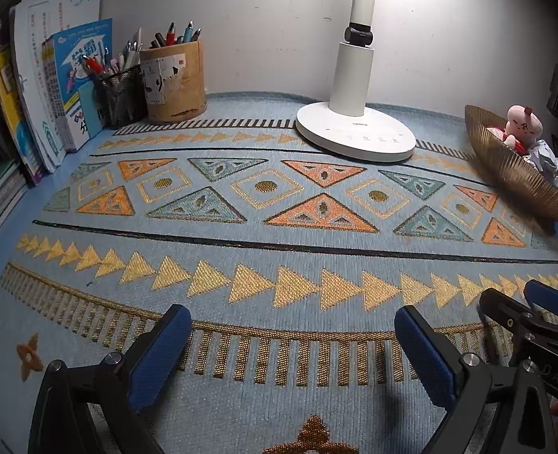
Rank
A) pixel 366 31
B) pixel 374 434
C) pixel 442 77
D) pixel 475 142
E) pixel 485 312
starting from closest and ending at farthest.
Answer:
1. pixel 374 434
2. pixel 485 312
3. pixel 366 31
4. pixel 475 142
5. pixel 442 77

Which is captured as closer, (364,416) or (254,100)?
(364,416)

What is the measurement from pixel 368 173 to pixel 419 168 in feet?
0.251

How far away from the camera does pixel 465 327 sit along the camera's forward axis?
0.386 feet

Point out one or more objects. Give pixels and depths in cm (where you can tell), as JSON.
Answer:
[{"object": "bowl", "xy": [520, 173]}, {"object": "plush toy", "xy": [526, 124]}, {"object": "bamboo pen cup", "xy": [174, 82], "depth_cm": 27.0}, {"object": "black mesh pen holder", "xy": [121, 92]}, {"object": "white desk lamp", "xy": [355, 134], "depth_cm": 25.6}]

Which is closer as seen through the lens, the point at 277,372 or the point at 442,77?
the point at 277,372

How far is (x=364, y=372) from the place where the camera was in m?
0.106

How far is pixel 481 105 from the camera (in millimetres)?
295

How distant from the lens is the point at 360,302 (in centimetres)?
13.6

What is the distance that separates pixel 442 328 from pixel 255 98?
0.397 meters

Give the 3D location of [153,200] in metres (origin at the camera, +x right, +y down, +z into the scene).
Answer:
(-0.112, -0.024, 0.197)

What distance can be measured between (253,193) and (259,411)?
0.527ft

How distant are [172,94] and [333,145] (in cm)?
23.2

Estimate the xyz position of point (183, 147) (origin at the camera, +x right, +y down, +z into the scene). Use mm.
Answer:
(-113, -94, 263)

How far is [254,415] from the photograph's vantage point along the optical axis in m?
0.092

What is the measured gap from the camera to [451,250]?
0.164 m

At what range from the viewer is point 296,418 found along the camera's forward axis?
91mm

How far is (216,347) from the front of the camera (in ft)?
0.379
